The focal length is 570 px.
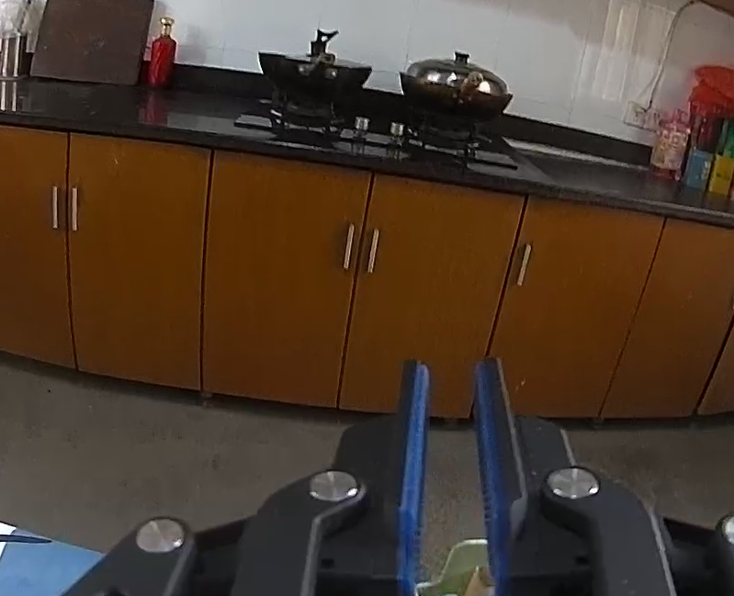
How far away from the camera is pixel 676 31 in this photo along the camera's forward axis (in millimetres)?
1673

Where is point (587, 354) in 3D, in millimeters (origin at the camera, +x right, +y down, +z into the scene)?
(630, 171, 1539)

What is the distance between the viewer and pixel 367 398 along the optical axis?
156.6 centimetres

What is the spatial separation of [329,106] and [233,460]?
969mm

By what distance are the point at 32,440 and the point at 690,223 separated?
74.18 inches

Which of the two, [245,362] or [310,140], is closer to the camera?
[310,140]

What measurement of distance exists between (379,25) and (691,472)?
1753 millimetres

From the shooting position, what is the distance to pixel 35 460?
3.989 ft

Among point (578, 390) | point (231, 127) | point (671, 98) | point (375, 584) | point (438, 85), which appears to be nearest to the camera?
point (375, 584)

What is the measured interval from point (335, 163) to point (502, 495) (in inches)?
49.17

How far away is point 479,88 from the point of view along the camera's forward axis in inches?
55.06

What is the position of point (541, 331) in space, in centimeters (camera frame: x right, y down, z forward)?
(47.6, 9.8, 149.8)

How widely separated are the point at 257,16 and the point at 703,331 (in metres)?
1.743

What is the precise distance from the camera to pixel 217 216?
1.315m

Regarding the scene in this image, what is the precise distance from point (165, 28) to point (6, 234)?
2.669 feet

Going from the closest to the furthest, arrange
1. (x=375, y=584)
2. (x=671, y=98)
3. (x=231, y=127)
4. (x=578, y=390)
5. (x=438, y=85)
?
(x=375, y=584) < (x=231, y=127) < (x=438, y=85) < (x=578, y=390) < (x=671, y=98)

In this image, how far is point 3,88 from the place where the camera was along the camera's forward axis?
1403 mm

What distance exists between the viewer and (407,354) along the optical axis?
150.6cm

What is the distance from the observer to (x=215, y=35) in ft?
5.421

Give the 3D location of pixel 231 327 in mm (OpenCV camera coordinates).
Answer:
(-356, 80, 1447)

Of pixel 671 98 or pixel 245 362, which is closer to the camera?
pixel 245 362

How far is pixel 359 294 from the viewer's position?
1423 millimetres

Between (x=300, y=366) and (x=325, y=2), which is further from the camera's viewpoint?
(x=325, y=2)
